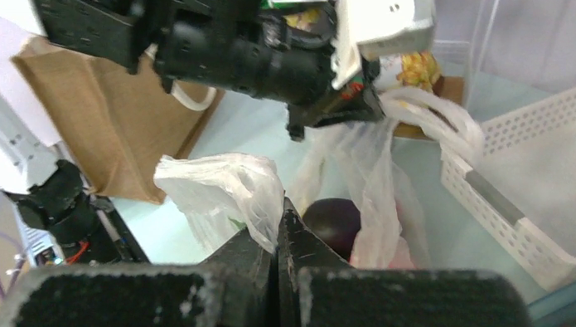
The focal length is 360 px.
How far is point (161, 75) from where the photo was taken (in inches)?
9.58

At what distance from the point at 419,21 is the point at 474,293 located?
0.18 meters

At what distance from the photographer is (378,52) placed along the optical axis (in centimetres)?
21.0

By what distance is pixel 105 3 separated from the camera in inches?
8.33

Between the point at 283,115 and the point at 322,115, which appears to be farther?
the point at 283,115

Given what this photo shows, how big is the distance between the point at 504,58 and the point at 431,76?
0.667 ft

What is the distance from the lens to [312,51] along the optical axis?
0.832 feet

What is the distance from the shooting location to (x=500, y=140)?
0.53 m

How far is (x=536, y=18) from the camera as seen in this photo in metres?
0.62

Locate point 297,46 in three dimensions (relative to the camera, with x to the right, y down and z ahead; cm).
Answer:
(0.7, -8.2, 25.0)

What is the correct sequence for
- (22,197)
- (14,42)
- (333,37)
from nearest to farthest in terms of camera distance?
(333,37)
(22,197)
(14,42)

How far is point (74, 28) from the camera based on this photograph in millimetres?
226

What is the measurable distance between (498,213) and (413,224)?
10.5 centimetres

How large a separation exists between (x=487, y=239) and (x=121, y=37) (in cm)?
47.1

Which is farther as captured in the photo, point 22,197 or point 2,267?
point 2,267

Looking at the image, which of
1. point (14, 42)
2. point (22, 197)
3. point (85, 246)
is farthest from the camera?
point (14, 42)

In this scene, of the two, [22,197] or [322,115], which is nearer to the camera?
[322,115]

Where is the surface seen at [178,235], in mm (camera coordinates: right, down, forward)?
(-170, 111, 545)

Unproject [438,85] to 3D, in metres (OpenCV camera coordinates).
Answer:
(0.279, -0.145, 0.668)

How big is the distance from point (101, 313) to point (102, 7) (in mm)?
231

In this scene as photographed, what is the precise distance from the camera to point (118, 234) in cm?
56.6

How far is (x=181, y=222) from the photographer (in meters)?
0.56

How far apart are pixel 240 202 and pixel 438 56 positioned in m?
0.71
